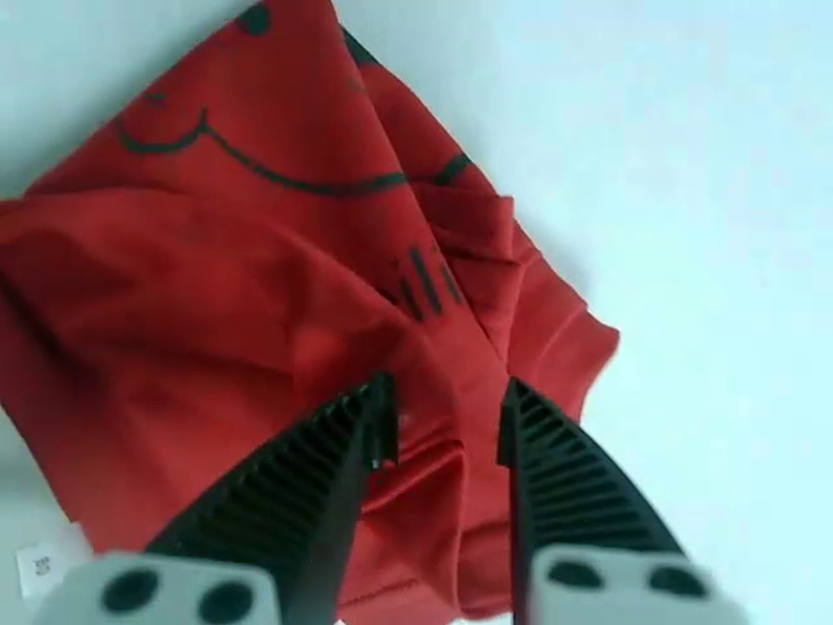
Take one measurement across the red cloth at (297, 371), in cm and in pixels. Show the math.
Real size ≈ 13.4 cm
Endpoints: (91, 537), (510, 201)
Size in pixels = sqrt((510 - 91)^2 + (537 - 201)^2) = 537 px
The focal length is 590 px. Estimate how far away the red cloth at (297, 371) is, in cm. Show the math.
Depth = focal length * real size / size in pixels = 590 * 13.4 / 537 = 14.7 cm
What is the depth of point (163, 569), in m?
0.073
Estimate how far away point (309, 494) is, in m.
0.094
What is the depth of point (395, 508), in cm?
15.0
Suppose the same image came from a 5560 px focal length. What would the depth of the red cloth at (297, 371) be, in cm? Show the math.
Depth = focal length * real size / size in pixels = 5560 * 13.4 / 537 = 138.7 cm
